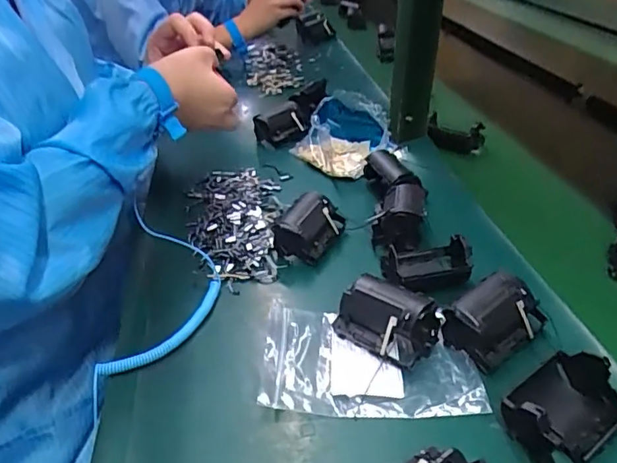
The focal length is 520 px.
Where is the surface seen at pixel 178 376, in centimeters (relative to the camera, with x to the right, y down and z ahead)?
(-9.6, 10.7, 38.3)

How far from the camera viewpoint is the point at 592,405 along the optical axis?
0.33m

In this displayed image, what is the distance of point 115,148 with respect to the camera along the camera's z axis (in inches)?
16.11

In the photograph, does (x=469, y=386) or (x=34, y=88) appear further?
(x=34, y=88)

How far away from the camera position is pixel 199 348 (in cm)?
40.5

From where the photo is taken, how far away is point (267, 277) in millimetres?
472

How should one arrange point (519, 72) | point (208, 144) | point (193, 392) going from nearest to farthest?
point (193, 392), point (208, 144), point (519, 72)

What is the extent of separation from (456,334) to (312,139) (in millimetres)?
367

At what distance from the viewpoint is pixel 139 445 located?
0.34 metres

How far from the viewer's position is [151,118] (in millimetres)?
451

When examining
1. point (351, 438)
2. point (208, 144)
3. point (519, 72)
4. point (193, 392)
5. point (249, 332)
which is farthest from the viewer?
point (519, 72)

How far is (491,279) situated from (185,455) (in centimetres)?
25.3

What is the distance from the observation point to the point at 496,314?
376 mm

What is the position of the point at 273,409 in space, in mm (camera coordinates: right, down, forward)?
(-24, 120, 350)

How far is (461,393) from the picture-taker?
35.5 cm

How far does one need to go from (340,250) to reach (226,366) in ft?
0.56

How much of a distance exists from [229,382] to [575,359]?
0.774ft

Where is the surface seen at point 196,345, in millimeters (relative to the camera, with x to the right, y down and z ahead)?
(-87, 90, 406)

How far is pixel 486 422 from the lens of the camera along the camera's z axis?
33.8 centimetres

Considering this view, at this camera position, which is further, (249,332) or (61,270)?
(249,332)

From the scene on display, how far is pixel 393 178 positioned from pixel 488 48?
3.357 feet

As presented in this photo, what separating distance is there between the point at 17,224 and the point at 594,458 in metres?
0.38

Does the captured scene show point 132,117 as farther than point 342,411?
Yes
